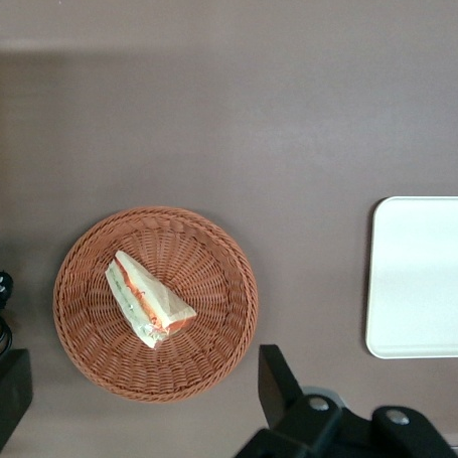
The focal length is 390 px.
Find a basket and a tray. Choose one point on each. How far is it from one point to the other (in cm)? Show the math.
Basket: pixel (217, 357), depth ~ 59.1 cm
Tray: pixel (444, 277), depth ~ 62.8 cm
Offset across the image ~ 38.7 cm
Depth offset = 62.8 - 59.1 = 3.7 cm
Total distance = sqrt(offset across the image**2 + depth offset**2) = sqrt(38.7**2 + 3.7**2) = 38.9 cm
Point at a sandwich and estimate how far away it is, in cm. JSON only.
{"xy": [147, 302], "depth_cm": 51.2}
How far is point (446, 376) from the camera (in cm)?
65.3
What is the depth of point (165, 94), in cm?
57.6
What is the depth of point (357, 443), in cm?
9.8
